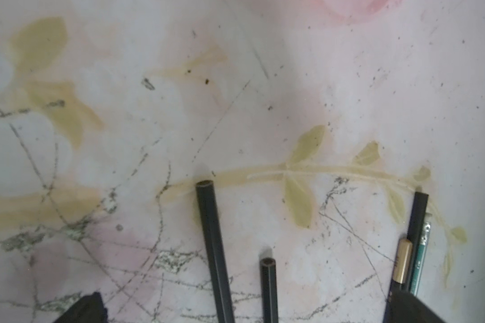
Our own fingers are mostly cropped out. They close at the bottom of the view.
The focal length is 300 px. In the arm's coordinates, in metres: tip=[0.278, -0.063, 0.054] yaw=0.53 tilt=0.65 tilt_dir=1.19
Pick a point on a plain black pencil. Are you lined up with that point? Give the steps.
Plain black pencil: at (206, 197)
Spot straight below the gripper: (201, 262)
Offset right in the image ≈ 0.000 m
Offset up in the image ≈ 0.026 m
Image right, in the arm's axes = (cos(yaw), sin(yaw)) = (cos(0.53), sin(0.53)) = (0.863, 0.506)
Image up, in the arm's axes = (-sin(yaw), cos(yaw)) = (-0.506, 0.863)
Move = offset right × image right + offset up × image up = 0.000 × (0.863, 0.506) + 0.026 × (-0.506, 0.863) = (-0.013, 0.022) m
New position = tip + move = (0.278, -0.063) + (-0.013, 0.022) = (0.265, -0.041) m
Distance to move = √((-0.013)² + 0.022²) = 0.026 m
Lined up (within 0.02 m)? 0.026 ≥ 0.02, so no
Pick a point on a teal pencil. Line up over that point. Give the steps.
Teal pencil: at (427, 220)
Spot straight below the gripper: (201, 262)
Offset right in the image ≈ 0.165 m
Offset up in the image ≈ -0.012 m, after correcting for the viewing angle (in raw pixels, the point is above the landing spot)
Image right, in the arm's axes = (cos(yaw), sin(yaw)) = (cos(0.53), sin(0.53)) = (0.863, 0.506)
Image up, in the arm's axes = (-sin(yaw), cos(yaw)) = (-0.506, 0.863)
Move = offset right × image right + offset up × image up = 0.165 × (0.863, 0.506) + (-0.012) × (-0.506, 0.863) = (0.148, 0.073) m
New position = tip + move = (0.278, -0.063) + (0.148, 0.073) = (0.426, 0.010) m
Distance to move = √(0.148² + 0.073²) = 0.165 m
Lined up already (within 0.02 m)? 0.165 ≥ 0.02, so no
